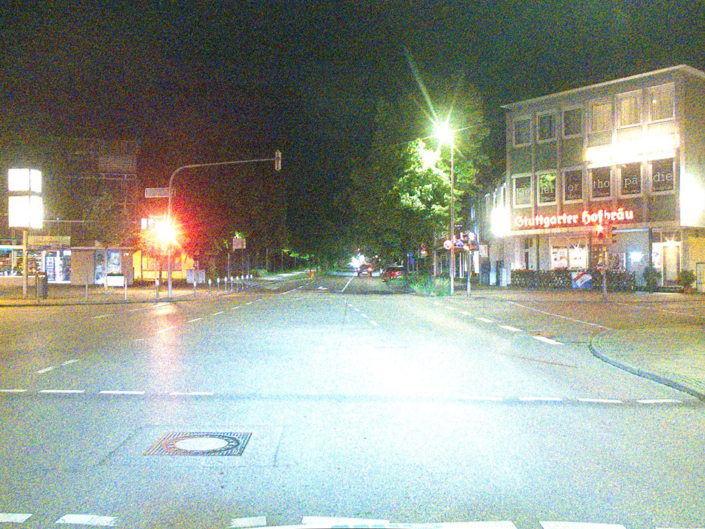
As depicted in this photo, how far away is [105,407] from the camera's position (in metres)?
7.53

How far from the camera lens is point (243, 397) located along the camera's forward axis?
8.19 m

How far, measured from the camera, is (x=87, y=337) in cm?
1496

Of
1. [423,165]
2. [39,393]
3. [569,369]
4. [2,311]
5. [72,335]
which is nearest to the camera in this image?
[39,393]

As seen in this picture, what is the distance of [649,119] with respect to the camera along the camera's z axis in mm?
34638

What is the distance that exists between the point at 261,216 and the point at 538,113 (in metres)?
34.6

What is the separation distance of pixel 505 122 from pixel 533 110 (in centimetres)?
185

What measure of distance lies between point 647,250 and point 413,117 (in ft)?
49.5

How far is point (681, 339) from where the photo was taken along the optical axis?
1391cm

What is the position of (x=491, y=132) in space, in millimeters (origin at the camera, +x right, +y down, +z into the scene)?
(7876, -7163, 40322)

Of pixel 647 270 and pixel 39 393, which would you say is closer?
pixel 39 393

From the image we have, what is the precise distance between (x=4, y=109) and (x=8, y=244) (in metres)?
10.7

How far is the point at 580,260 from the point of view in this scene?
131 feet

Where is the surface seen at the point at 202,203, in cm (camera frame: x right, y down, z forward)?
(-1243, -480, 5898)

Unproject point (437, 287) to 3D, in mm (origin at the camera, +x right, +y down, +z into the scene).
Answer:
(4387, 1136, 36814)

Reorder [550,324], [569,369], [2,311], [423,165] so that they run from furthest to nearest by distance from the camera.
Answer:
[423,165] > [2,311] > [550,324] > [569,369]

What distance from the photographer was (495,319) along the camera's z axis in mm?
21105

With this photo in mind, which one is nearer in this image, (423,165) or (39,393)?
(39,393)

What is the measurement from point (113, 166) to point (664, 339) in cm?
4558

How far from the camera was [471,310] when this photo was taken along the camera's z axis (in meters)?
25.4

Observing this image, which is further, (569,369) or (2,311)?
(2,311)

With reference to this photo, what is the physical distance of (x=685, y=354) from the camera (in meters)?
11.8

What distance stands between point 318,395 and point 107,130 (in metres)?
52.6
